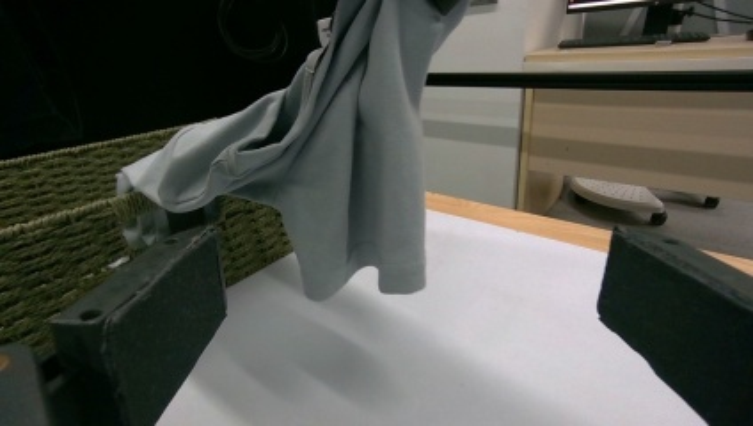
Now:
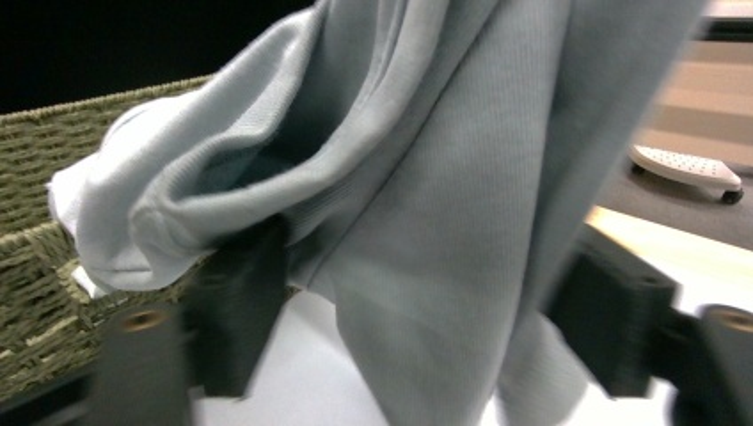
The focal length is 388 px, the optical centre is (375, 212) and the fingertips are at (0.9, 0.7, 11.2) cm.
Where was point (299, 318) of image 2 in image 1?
[272, 278]
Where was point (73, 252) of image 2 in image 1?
[133, 212]
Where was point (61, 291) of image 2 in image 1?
[123, 238]
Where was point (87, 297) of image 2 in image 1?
[135, 247]
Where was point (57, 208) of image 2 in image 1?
[131, 182]
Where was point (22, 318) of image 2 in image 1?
[101, 252]
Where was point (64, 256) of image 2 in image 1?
[128, 214]
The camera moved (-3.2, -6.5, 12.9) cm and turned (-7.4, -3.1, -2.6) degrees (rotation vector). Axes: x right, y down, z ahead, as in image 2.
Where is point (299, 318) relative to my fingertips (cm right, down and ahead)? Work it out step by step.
Match in image 1: (272, 278)
Lens distortion: small
With the camera's turn undone = (272, 278) rotated by (7.4, 3.1, 2.6) degrees = (294, 223)
Disparity in y = 223 - 318 = -95 px
Pixels from centre = 223 - 212 = 11 px
Depth = (focal length * move down - pixels from centre * move ahead) / disparity = (388 * (-6.5) - 11 * 12.9) / (-95) = (-2522 - 141.9) / (-95) = -2663.9 / (-95) = 28.0 cm
Right of the camera = (x - centre x) * depth / focal length = (299 - 375) * 28.0 / 388 = -5.5 cm
Down from the camera = (y - centre y) * depth / focal length = (318 - 212) * 28.0 / 388 = 7.6 cm
Offset = (right, down, depth) - fingertips = (-5.5, 7.6, 28.0) - (0.9, 0.7, 11.2) = (-6.4, 6.9, 16.8) cm
Would closing now pinch that exact spot? no
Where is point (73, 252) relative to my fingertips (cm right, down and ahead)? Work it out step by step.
Match in image 1: (133, 212)
Lens distortion: small
With the camera's turn undone = (133, 212) rotated by (7.4, 3.1, 2.6) degrees = (160, 152)
Disparity in y = 152 - 252 = -100 px
Pixels from centre = 152 - 212 = -60 px
Depth = (focal length * move down - pixels from centre * move ahead) / disparity = (388 * (-6.5) - (-60) * 12.9) / (-100) = (-2522 - (-774)) / (-100) = -1748 / (-100) = 17.5 cm
Right of the camera: about -13.8 cm
Down from the camera: about 1.9 cm
Offset = (right, down, depth) - fingertips = (-13.8, 1.9, 17.5) - (0.9, 0.7, 11.2) = (-14.7, 1.2, 6.3) cm
Would closing now pinch that exact spot? no
